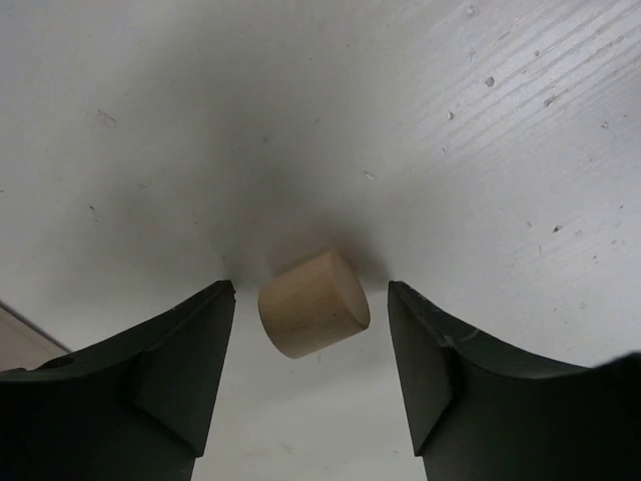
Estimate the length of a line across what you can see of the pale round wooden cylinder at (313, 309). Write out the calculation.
Actual size ≈ 2.9 cm
Edge pixels: (294, 267), (330, 344)
Size in the image = √((330 - 294)² + (344 - 267)²) = 85 px
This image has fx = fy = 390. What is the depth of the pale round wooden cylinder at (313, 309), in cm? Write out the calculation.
Distance = focal length · actual size / size in the image = 390 · 2.9 / 85 = 13.3 cm
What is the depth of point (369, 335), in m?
0.172
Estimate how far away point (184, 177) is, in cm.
12.5
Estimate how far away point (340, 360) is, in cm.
18.1
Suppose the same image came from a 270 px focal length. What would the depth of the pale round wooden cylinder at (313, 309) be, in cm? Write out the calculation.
Distance = focal length · actual size / size in the image = 270 · 2.9 / 85 = 9.2 cm
